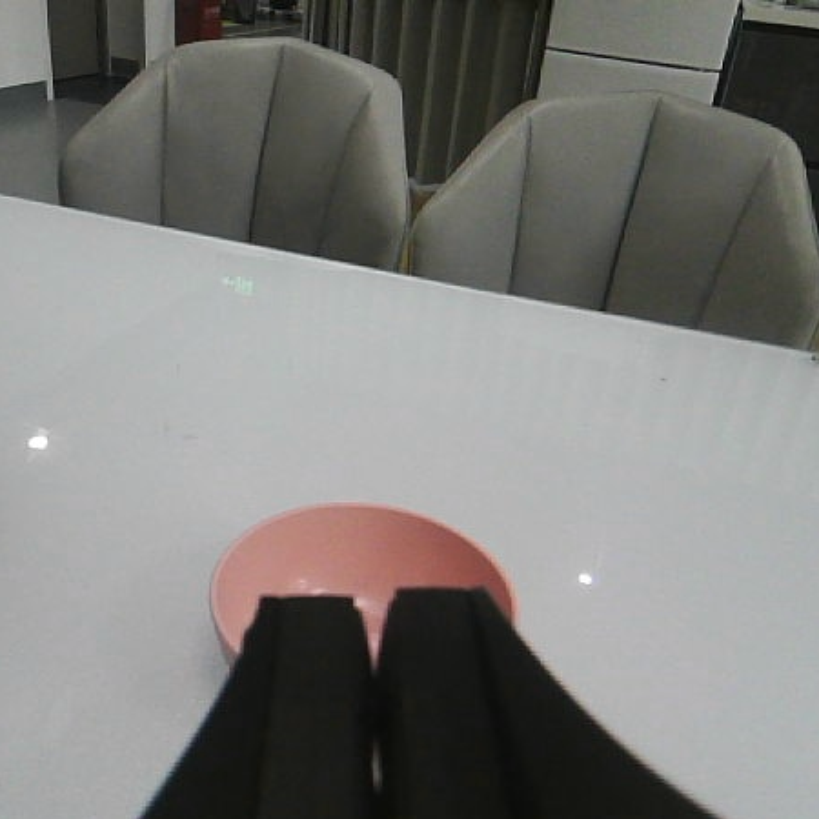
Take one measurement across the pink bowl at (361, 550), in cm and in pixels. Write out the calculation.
Actual size ≈ 13.3 cm
Opposite edges: (212, 583), (502, 572)
Size in pixels = √((502 − 212)² + (583 − 572)²) = 290 px
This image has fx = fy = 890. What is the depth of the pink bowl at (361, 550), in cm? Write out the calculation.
Depth = focal length × actual size / size in pixels = 890 × 13.3 / 290 = 40.8 cm
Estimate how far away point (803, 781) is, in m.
0.396
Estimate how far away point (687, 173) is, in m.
1.079
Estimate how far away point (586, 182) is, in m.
1.124
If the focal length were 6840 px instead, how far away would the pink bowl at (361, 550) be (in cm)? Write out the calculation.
Depth = focal length × actual size / size in pixels = 6840 × 13.3 / 290 = 313.7 cm
